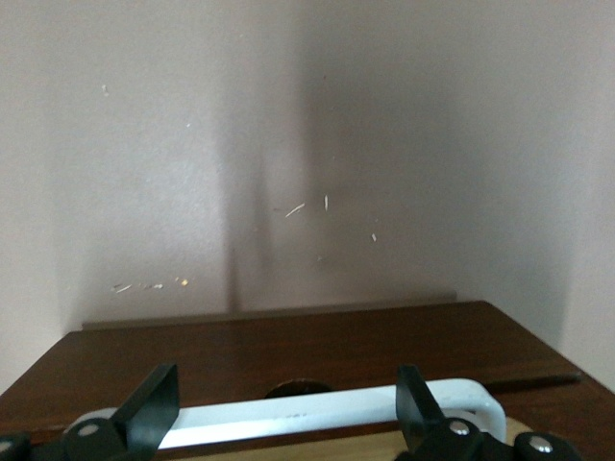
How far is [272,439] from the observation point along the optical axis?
0.176 metres

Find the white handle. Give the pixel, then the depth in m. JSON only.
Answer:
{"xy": [326, 414], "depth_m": 0.151}

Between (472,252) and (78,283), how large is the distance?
30.8 cm

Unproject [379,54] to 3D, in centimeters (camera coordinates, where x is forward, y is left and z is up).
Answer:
(26.2, -4.8, 12.8)

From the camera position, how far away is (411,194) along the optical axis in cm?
29.0

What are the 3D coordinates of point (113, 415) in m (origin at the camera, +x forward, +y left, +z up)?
(0.115, 0.061, -0.056)

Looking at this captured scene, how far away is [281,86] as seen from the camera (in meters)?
0.259

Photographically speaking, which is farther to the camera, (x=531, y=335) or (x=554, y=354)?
(x=531, y=335)

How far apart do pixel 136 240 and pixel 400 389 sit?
8.41 inches

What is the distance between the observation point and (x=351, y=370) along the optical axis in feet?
0.731

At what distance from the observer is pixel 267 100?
10.23 inches

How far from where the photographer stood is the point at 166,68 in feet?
0.808

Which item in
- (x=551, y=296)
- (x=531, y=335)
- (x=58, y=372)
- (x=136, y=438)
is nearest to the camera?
(x=136, y=438)

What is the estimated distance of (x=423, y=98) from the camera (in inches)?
10.76

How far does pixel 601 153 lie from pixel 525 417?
0.233 m

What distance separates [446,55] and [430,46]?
1.3cm

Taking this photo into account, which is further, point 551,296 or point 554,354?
point 551,296

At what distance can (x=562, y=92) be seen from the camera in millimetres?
285
